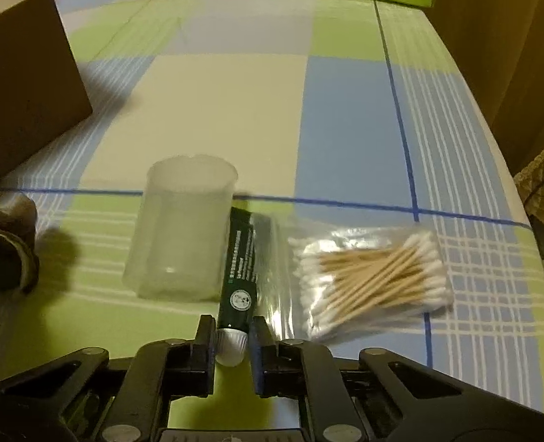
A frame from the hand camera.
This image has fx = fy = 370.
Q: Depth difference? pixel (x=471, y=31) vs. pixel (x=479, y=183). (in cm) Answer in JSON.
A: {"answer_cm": 31.5}
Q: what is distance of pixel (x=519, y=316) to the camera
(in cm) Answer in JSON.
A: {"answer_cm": 18.1}
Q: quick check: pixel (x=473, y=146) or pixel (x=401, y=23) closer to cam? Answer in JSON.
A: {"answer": "pixel (x=473, y=146)"}
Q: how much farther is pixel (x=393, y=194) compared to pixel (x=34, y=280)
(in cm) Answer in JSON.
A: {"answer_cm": 4.3}
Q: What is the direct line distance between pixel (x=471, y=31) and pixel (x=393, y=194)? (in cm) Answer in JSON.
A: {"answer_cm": 54.4}
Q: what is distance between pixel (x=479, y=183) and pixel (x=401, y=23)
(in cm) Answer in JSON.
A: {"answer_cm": 24.9}
